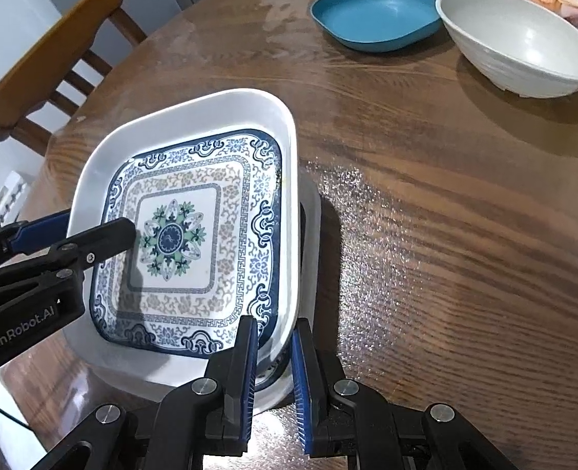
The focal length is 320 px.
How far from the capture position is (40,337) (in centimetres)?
8.2

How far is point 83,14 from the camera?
1.356 feet

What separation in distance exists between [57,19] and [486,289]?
2.018 metres

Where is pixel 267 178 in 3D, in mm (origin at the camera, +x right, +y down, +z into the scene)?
(-11, -28, 153)

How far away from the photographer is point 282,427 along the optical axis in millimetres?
135

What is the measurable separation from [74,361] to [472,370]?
10.02 inches

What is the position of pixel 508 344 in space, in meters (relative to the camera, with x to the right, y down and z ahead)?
(0.110, 0.053, 0.123)

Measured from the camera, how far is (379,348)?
0.142 meters

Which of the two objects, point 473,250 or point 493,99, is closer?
point 473,250

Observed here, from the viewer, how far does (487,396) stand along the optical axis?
0.378ft

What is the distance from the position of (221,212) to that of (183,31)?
40.9 cm

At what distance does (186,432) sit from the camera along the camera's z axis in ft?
0.190

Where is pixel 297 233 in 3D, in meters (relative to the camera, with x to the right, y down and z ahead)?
(0.003, -0.001, 0.124)

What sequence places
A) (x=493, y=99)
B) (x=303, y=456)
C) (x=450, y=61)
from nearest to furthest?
1. (x=303, y=456)
2. (x=493, y=99)
3. (x=450, y=61)

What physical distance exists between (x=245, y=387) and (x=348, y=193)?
0.134 meters

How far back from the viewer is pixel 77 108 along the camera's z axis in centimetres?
44.7

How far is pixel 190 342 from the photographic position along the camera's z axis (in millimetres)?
136

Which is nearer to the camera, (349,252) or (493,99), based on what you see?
(349,252)

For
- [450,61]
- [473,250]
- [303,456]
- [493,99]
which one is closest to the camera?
[303,456]

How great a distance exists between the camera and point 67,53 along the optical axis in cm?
41.1

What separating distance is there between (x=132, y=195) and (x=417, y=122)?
195 millimetres

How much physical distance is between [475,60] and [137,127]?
0.232 m

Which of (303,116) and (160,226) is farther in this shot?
(303,116)
